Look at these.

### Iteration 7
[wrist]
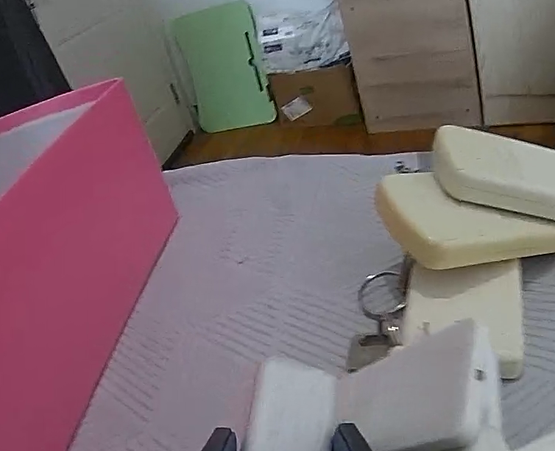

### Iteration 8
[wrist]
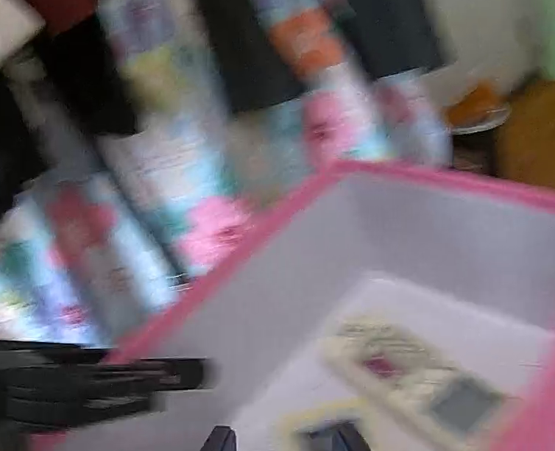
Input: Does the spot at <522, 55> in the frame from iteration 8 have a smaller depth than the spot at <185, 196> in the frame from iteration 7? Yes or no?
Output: no
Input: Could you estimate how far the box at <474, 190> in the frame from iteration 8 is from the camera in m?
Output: 0.32 metres
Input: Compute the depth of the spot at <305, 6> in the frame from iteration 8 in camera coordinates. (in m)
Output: 1.04 metres
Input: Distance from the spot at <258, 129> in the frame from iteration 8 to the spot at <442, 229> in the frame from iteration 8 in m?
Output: 0.73 metres
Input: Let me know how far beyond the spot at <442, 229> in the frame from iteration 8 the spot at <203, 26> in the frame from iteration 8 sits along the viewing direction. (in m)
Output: 0.60 metres
